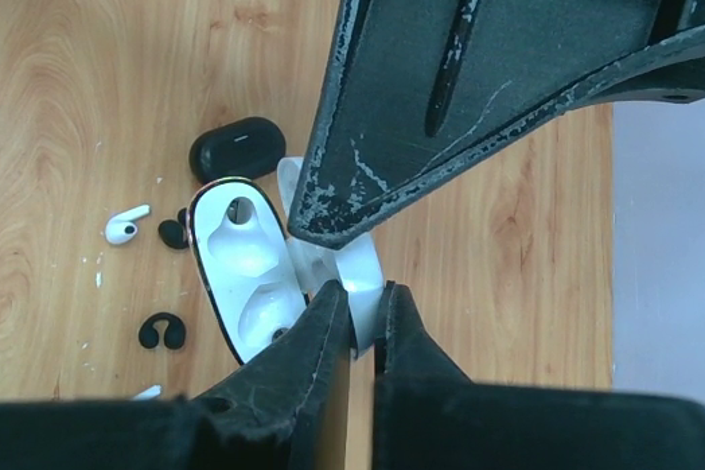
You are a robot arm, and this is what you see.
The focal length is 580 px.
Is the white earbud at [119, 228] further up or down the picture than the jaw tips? up
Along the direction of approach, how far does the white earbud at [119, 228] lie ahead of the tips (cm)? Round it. 14
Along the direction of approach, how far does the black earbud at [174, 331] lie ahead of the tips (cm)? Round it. 9
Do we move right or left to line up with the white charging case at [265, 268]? left
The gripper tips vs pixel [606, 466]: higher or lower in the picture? higher
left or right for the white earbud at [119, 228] left
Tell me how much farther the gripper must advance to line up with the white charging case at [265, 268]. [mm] 6
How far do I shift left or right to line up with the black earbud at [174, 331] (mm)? left by 118
